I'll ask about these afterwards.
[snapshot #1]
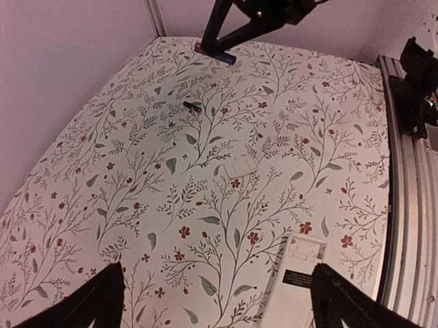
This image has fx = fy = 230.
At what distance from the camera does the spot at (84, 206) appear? 36.4 cm
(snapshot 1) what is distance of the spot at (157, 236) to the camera 31.9 cm
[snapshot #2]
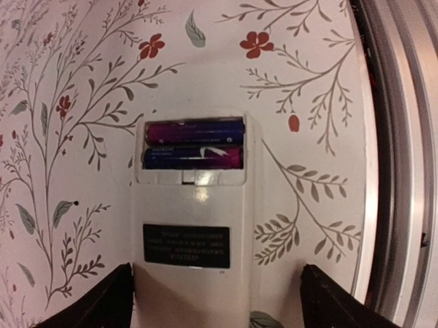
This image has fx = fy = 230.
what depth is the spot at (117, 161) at 12.0 cm
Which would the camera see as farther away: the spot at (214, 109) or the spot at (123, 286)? the spot at (214, 109)
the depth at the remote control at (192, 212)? 9.1 cm
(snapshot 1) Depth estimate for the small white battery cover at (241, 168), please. 36.6 cm
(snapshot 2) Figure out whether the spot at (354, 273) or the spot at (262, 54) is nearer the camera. the spot at (354, 273)
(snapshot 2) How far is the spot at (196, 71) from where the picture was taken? 11.9 cm
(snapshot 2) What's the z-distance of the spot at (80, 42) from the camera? 14.2 cm
